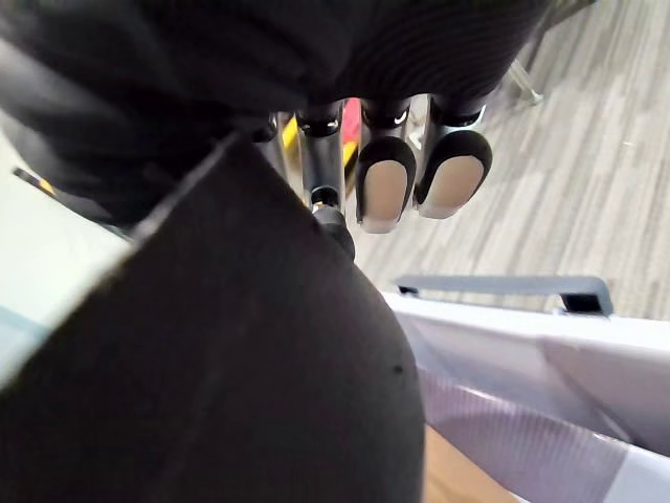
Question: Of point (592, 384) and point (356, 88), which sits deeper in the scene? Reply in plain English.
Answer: Point (592, 384) is the farther one.

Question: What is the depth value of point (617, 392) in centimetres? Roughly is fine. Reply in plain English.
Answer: About 18 centimeters from the camera.

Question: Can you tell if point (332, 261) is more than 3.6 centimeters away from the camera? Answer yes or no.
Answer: yes

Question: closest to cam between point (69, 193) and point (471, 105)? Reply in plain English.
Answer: Point (69, 193) is nearer the lens.

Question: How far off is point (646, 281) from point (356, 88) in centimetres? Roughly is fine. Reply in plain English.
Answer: Around 91 centimeters, point to point.

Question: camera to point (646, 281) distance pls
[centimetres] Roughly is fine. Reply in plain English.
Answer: Estimated at 67 centimeters.

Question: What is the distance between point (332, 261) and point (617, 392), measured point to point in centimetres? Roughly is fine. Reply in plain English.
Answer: About 22 centimeters apart.

